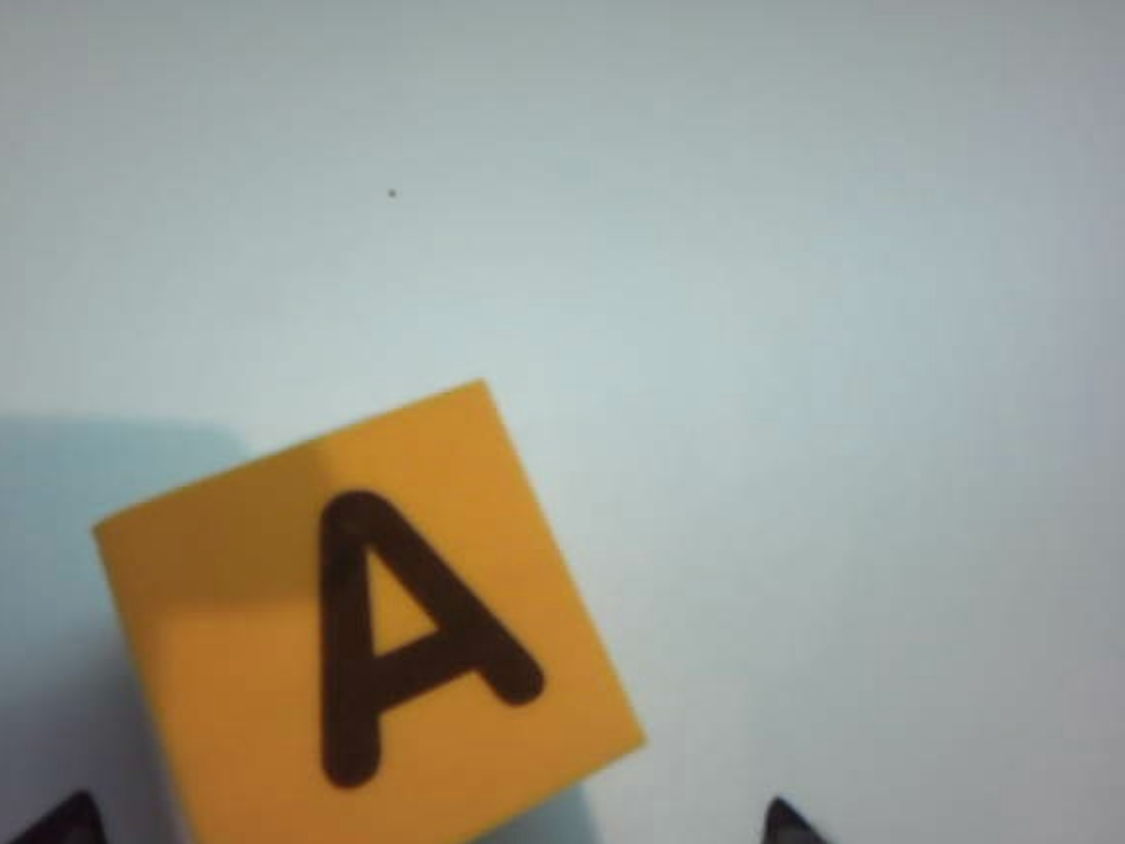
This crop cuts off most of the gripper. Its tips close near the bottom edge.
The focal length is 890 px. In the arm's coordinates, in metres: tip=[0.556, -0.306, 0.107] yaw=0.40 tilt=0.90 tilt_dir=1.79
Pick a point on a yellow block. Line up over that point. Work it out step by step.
Yellow block: pixel (370, 654)
Where the gripper would land: (426, 830)
Gap right in the image ≈ -0.008 m
Gap up in the image ≈ 0.017 m
Image right, in the arm's axes = (cos(yaw), sin(yaw)) = (cos(0.40), sin(0.40)) = (0.921, 0.389)
Image up, in the arm's axes = (-sin(yaw), cos(yaw)) = (-0.389, 0.921)
Move = gap right × image right + gap up × image up = -0.008 × (0.921, 0.389) + 0.017 × (-0.389, 0.921) = (-0.014, 0.013) m
New position = tip + move = (0.556, -0.306) + (-0.014, 0.013) = (0.542, -0.293) m
Distance to move = √((-0.014)² + 0.013²) = 0.019 m
Lined up before the move (within 0.02 m)? 0.019 < 0.02, so yes
